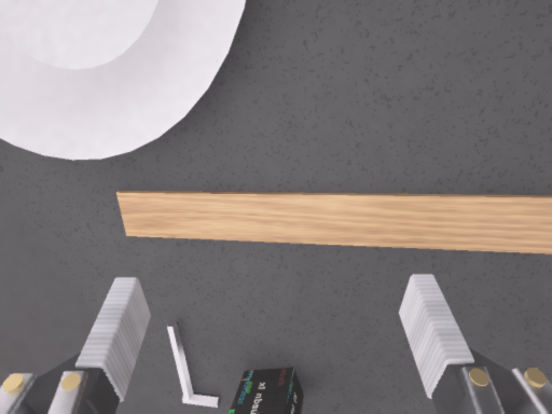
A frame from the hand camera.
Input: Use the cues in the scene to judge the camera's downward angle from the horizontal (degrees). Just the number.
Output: 65
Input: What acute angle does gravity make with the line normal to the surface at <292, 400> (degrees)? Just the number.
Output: 89
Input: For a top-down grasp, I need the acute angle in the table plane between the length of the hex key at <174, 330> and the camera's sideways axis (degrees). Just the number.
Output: 85
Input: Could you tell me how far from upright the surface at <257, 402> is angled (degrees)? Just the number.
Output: 0
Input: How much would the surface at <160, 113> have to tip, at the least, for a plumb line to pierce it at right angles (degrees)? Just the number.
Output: 19
